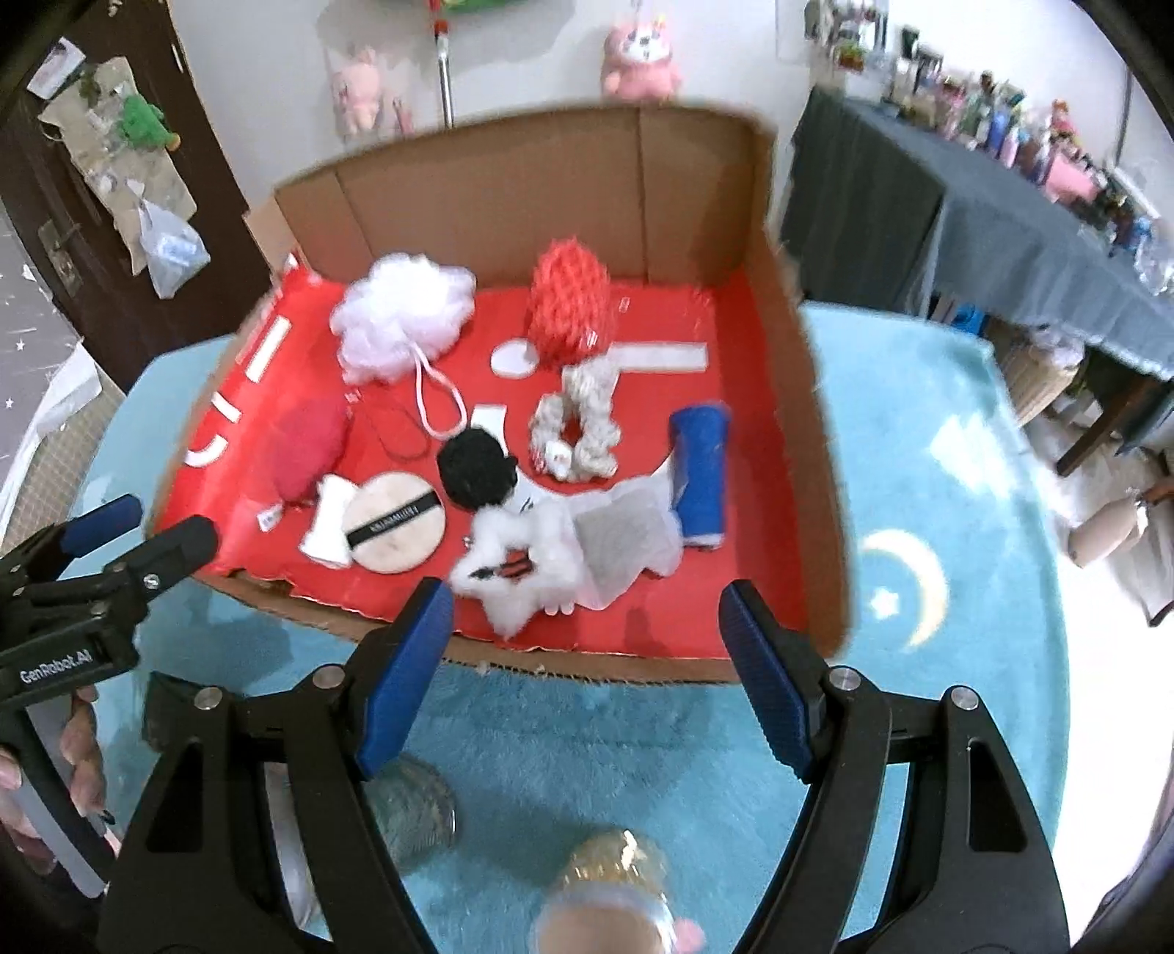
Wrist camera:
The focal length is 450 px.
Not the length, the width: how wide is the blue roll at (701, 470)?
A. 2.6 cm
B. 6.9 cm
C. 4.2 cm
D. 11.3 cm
A. 2.6 cm

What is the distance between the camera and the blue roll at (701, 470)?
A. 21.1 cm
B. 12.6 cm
A. 21.1 cm

